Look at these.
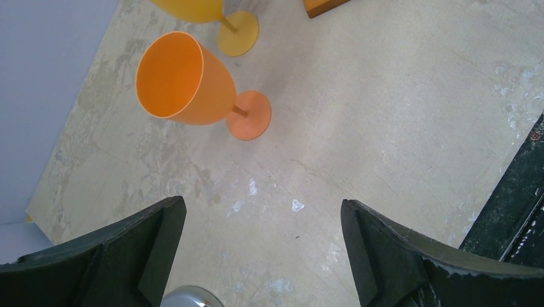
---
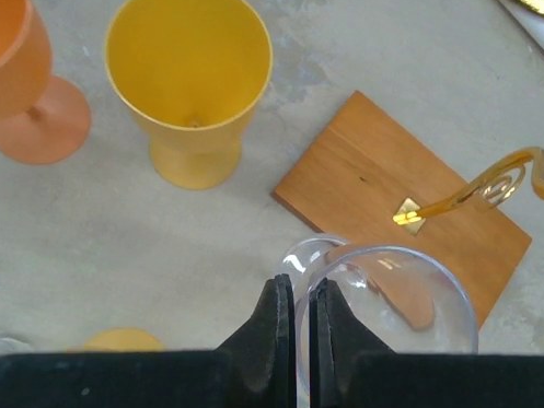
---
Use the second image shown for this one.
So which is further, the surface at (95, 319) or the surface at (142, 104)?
surface at (95, 319)
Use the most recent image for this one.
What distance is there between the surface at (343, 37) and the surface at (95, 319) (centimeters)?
32.3
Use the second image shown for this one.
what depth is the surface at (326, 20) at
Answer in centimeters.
44.0
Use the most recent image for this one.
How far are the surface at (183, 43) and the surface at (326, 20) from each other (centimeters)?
20.5
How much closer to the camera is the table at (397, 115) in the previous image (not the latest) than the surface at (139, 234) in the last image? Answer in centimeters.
5.4
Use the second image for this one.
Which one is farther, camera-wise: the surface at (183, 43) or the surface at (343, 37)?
surface at (343, 37)
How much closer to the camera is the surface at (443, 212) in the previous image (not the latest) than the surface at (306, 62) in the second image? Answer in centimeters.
12.7
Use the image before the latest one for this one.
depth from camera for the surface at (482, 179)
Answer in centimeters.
29.4
